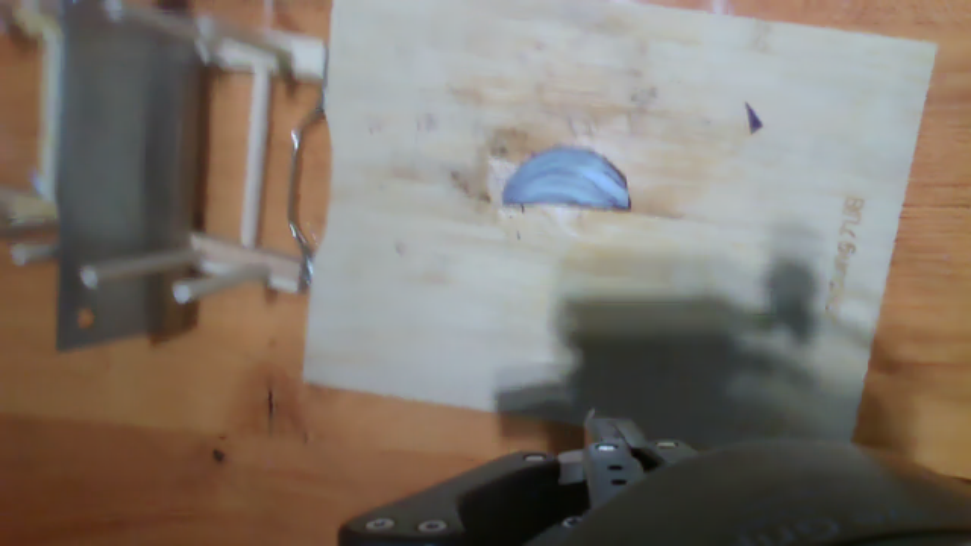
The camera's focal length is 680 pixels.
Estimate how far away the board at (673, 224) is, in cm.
38.9
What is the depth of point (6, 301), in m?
0.459
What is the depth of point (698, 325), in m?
0.400
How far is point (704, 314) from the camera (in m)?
0.399
